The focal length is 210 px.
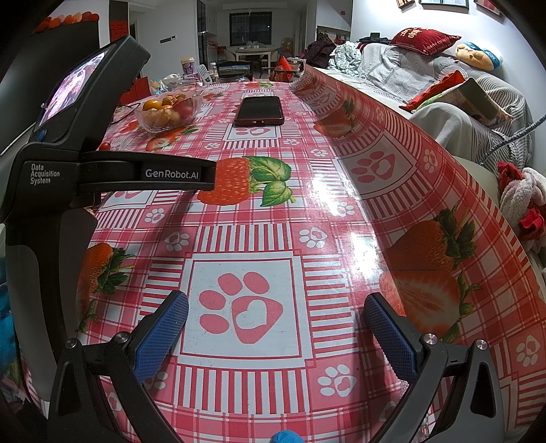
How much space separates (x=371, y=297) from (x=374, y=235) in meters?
0.059

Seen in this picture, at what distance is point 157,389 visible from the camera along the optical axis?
0.074 meters

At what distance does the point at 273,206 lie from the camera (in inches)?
6.44

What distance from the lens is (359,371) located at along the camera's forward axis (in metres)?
0.083

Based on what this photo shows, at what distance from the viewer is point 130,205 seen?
0.537ft

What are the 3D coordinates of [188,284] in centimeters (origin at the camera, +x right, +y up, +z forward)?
(-5.3, -3.1, 11.9)

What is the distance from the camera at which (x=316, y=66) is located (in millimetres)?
1911

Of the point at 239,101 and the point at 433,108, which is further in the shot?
the point at 433,108

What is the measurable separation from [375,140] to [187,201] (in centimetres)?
19.7

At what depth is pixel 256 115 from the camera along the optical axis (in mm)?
284

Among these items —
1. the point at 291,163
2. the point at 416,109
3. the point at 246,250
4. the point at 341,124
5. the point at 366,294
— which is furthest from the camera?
the point at 416,109

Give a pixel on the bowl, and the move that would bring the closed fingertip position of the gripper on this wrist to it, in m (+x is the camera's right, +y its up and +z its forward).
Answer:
(143, 121), offset (-0.214, 0.217, 0.127)

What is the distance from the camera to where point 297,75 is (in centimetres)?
201.9

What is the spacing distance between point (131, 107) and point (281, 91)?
488mm

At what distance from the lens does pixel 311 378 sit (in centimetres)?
8.3

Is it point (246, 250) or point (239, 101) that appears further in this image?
point (239, 101)

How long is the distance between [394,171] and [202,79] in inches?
40.98

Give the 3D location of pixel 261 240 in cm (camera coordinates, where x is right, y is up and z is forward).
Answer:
(-0.9, -0.5, 14.1)
